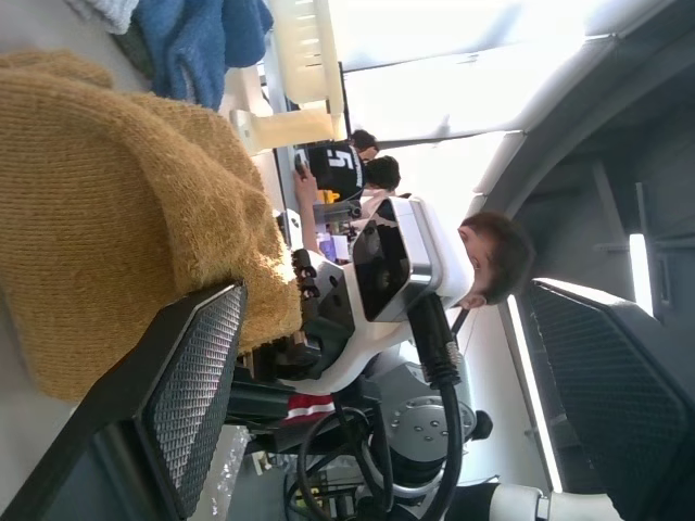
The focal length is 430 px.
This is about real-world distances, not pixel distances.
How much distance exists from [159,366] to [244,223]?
52 mm

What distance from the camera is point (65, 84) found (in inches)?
3.60

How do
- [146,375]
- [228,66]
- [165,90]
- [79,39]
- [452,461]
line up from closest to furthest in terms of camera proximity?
[146,375] → [452,461] → [79,39] → [165,90] → [228,66]

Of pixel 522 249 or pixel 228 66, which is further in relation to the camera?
pixel 522 249

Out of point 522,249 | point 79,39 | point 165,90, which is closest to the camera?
point 79,39

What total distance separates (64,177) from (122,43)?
16.4cm

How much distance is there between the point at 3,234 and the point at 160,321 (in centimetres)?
5.7

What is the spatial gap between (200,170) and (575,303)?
83 millimetres

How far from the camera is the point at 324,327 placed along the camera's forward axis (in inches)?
7.27

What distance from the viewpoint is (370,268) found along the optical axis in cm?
18.9

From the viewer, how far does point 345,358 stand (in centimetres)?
20.2

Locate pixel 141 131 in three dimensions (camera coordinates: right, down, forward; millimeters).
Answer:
(-44, -28, 90)

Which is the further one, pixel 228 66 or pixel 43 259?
pixel 228 66

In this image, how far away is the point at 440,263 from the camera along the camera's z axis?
0.525ft

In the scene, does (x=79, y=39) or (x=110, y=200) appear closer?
(x=110, y=200)

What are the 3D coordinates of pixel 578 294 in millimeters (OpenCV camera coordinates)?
(45, 6, 83)

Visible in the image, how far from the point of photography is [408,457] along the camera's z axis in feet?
0.898

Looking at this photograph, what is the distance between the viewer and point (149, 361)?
63 millimetres

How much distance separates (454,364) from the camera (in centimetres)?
15.4

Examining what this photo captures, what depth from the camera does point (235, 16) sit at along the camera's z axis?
25.6 cm

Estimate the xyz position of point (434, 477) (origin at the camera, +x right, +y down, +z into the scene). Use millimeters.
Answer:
(58, 143, 286)

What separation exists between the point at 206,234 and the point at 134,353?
0.036m
